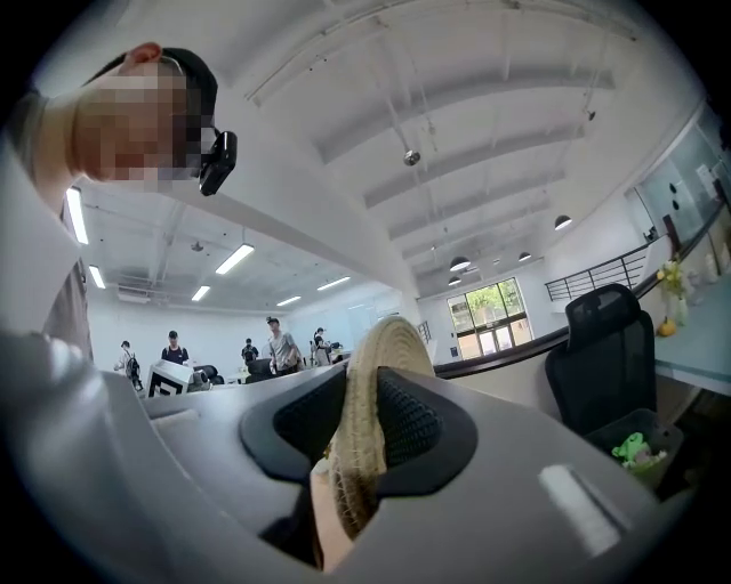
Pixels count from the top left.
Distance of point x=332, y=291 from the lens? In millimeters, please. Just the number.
6523
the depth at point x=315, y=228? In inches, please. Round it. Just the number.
63
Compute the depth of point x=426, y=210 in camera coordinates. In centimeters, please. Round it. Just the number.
399
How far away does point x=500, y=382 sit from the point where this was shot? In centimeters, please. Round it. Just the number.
53
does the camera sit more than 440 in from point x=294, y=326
no
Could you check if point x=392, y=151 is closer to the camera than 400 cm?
yes
